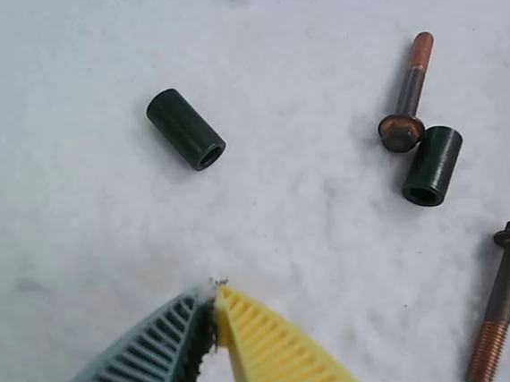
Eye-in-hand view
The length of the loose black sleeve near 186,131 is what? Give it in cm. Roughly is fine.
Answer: 4 cm
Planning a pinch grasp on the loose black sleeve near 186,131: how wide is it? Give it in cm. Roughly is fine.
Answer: 2 cm
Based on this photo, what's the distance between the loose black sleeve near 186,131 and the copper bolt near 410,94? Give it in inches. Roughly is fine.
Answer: 4 in
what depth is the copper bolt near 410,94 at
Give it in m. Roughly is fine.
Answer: 0.20 m
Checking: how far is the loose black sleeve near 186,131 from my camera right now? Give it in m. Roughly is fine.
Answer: 0.17 m
